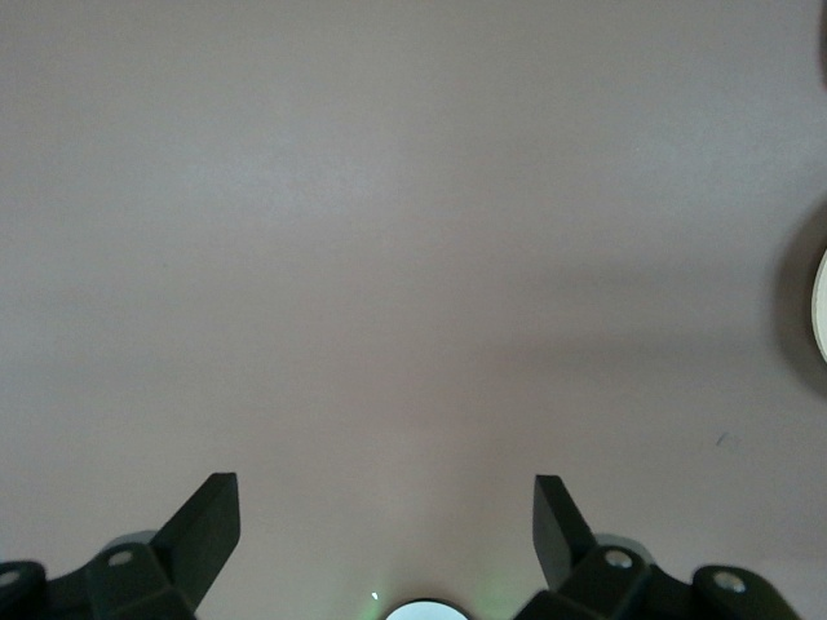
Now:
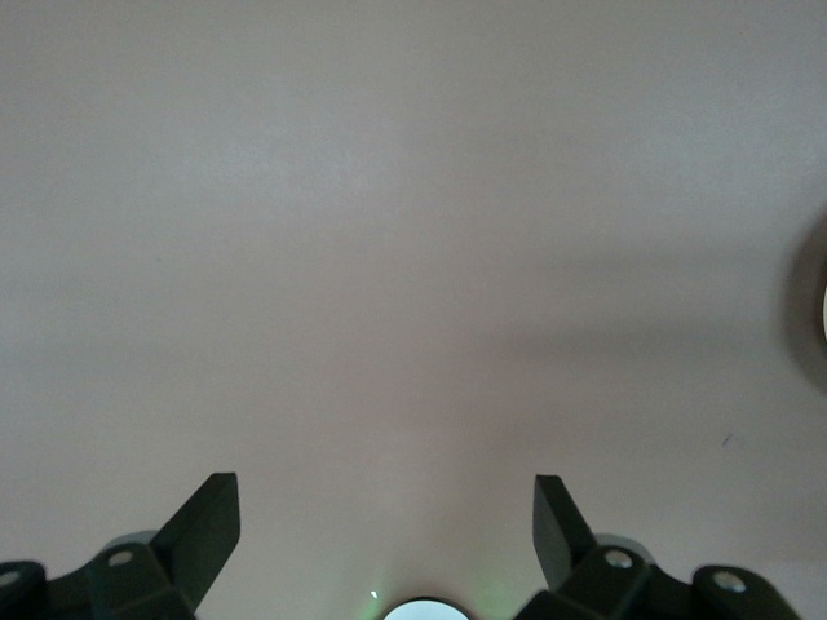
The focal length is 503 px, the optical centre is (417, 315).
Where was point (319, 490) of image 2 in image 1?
[320, 491]
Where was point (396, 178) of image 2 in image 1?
[394, 185]
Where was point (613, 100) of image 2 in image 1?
[603, 107]
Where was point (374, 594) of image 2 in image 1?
[374, 596]
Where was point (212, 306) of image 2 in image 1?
[216, 310]
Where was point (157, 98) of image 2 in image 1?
[164, 109]
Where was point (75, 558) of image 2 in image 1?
[76, 558]
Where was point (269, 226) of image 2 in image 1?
[272, 232]
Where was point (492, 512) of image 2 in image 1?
[491, 512]
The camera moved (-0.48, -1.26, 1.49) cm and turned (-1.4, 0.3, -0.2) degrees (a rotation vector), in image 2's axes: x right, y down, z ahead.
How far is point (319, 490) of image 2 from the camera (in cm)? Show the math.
Match in image 1: (320, 491)
Lens distortion: small
With the camera's turn undone = (320, 491) rotated by (1.4, -0.3, 0.2) degrees = (317, 477)
Parallax in y = 477 - 490 = -13 px
Pixels from centre = 477 - 315 = 162 px
Depth = (focal length × move down - pixels from centre × move ahead) / parallax = (503 × (-1.26) - 162 × 1.49) / (-13) = (-633.78 - 241.38) / (-13) = -875.16 / (-13) = 67.3 cm
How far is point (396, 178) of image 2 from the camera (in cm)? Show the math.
Match in image 1: (394, 185)
Lens distortion: small
With the camera's turn undone = (394, 185) rotated by (1.4, -0.3, 0.2) degrees = (392, 172)
Parallax in y = 172 - 178 = -6 px, too small to triangulate
Estimated depth ≈ 58.3 cm
